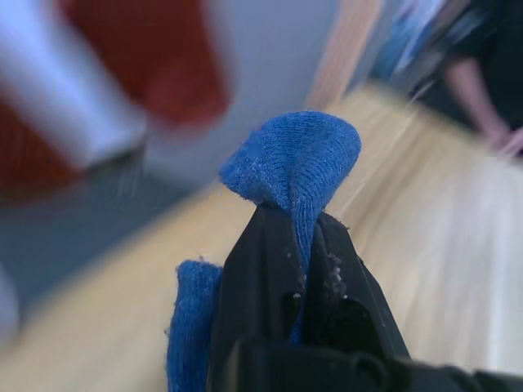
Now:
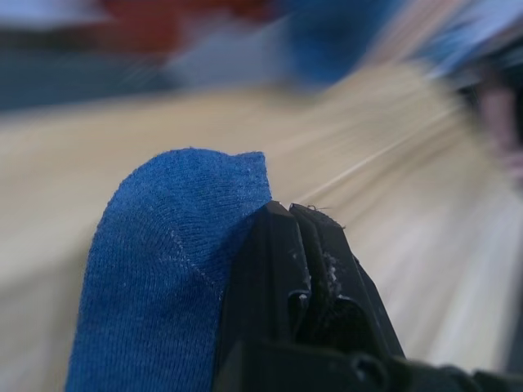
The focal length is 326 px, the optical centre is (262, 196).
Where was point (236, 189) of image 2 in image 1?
moved
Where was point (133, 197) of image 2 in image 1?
moved
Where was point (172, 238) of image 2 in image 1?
moved
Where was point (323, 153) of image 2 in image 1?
hidden
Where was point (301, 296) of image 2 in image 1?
on the gripper
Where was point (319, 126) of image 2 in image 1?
hidden
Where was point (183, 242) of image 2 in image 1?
moved
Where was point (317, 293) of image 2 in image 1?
on the gripper
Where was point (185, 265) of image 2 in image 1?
moved
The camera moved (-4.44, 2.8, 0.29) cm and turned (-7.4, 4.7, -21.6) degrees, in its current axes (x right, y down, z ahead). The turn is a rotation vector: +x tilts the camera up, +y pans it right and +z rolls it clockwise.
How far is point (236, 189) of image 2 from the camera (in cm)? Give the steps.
Same point in image 1: it moved, so can't triangulate
Estimated depth ≈ 9.9 cm
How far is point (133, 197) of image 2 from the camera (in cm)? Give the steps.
Same point in image 1: it moved, so can't triangulate
Estimated depth ≈ 9.1 cm
